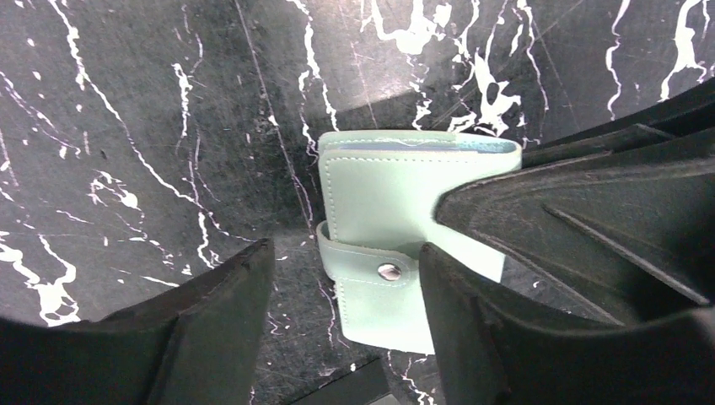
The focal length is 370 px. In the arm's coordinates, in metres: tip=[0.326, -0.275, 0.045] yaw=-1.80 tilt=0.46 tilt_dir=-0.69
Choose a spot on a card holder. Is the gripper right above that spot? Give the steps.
Card holder: pixel (388, 169)
Going straight down, the gripper lands at: (343, 244)
Offset right in the picture ≈ 0.017 m
Offset up in the picture ≈ 0.035 m
Picture right, in the arm's axes = (cos(yaw), sin(yaw)) = (cos(-1.80), sin(-1.80)) = (-0.227, -0.974)
Picture up, in the arm's axes = (-sin(yaw), cos(yaw)) = (0.974, -0.227)
Move = offset right × picture right + offset up × picture up = 0.017 × (-0.227, -0.974) + 0.035 × (0.974, -0.227) = (0.030, -0.025) m
Target = tip + move = (0.326, -0.275) + (0.030, -0.025) = (0.356, -0.300) m
Length of the move = √(0.030² + (-0.025)²) = 0.039 m
Lined up (within 0.02 m)? 0.039 ≥ 0.02, so no
